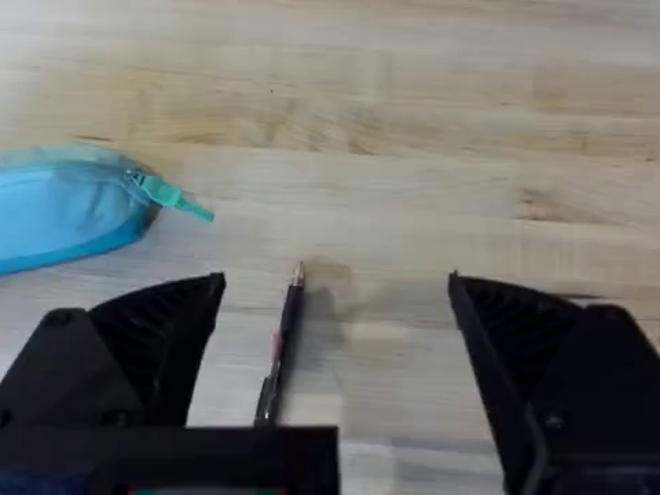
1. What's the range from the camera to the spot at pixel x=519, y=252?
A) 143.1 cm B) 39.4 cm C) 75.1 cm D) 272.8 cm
B)
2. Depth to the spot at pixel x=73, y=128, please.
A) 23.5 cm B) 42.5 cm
B)
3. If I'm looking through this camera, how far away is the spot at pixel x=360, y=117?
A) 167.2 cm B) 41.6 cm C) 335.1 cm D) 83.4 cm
B)
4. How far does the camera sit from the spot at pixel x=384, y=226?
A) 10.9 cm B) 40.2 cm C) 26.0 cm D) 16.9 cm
B)
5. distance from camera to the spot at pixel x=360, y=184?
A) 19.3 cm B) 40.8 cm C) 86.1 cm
B)
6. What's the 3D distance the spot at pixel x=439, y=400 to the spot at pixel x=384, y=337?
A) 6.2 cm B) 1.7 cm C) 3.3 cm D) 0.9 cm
A)
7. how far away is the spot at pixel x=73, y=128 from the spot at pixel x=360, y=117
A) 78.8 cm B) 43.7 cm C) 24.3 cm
C)
